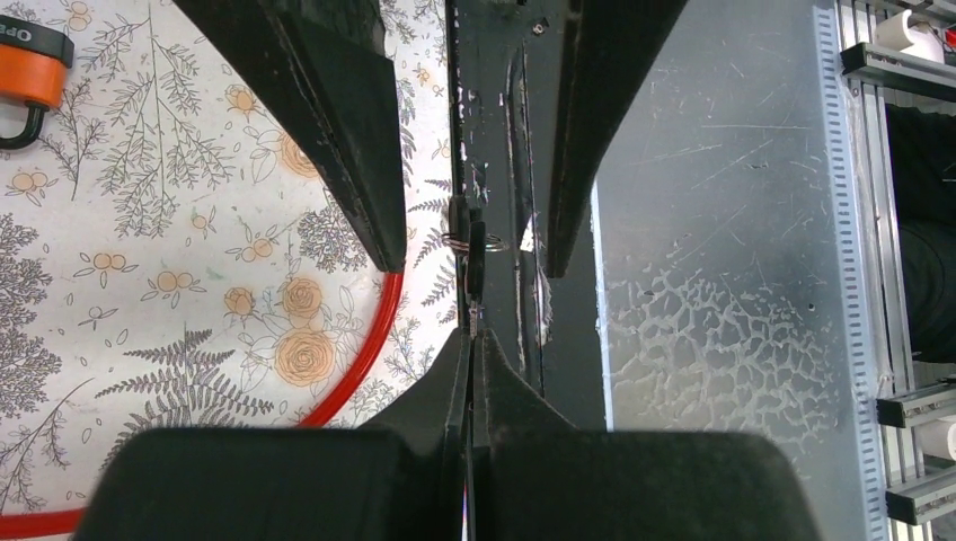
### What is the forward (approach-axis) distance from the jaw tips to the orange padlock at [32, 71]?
18.4 cm

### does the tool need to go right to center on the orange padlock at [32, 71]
no

